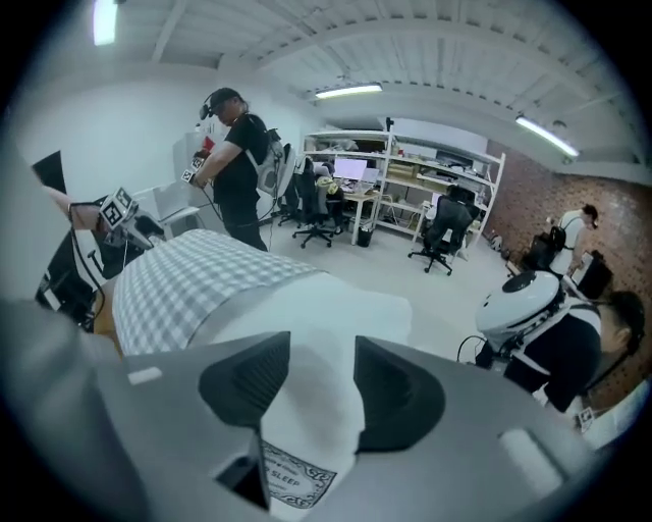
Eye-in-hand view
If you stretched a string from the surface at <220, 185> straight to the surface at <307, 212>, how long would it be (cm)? Around 138.2 centimetres.
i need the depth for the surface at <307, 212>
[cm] Around 223.2 centimetres.
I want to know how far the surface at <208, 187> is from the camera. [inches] Around 67.8 inches.
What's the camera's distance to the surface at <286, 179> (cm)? Around 123.5 centimetres.
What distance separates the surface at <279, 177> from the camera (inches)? Around 46.5 inches.
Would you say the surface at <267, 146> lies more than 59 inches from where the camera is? No.
